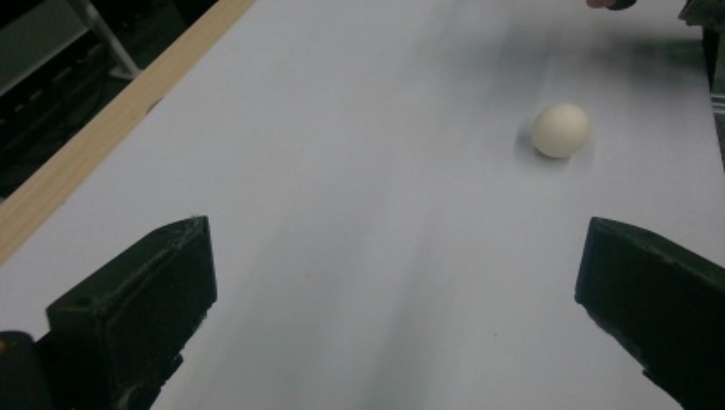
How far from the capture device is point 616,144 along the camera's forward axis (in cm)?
29.0

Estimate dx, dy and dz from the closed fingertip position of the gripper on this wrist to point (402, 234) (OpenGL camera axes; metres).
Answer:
(0.019, -0.014, -0.156)

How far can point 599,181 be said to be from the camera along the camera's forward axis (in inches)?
10.74

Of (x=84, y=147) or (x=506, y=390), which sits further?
(x=84, y=147)

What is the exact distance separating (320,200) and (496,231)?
0.134 meters

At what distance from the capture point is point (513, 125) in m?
0.315

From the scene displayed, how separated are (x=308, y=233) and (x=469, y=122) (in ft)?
0.556

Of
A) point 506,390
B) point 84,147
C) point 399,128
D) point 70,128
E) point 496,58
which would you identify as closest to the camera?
point 506,390

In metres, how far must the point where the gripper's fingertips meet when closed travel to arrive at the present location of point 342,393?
0.145

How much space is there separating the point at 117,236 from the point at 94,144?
6.52 inches

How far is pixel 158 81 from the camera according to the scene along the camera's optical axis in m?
0.459

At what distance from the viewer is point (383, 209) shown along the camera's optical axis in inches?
11.20

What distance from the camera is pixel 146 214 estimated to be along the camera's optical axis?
0.312 metres

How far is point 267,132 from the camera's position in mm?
351

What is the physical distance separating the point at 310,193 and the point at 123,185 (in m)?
0.177

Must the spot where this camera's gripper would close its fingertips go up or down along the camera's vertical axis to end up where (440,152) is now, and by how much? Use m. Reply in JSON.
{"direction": "up", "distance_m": 0.051}

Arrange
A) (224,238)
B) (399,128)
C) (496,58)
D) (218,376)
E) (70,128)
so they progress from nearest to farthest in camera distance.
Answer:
(218,376), (224,238), (399,128), (496,58), (70,128)

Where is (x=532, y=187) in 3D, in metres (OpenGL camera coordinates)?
(0.128, 0.014, -0.278)

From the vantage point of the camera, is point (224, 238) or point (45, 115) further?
point (45, 115)

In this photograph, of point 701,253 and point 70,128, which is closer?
point 701,253

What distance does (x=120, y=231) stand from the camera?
0.304m

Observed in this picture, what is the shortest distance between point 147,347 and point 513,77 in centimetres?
36.7

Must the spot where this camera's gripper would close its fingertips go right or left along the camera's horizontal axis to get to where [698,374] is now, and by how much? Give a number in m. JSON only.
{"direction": "right", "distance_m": 0.048}

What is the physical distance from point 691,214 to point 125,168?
0.457 m

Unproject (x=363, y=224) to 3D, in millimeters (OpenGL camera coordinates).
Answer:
(0, -14, -279)

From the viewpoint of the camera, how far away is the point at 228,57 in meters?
0.433

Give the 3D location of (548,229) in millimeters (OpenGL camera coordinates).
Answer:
(129, -17, -257)
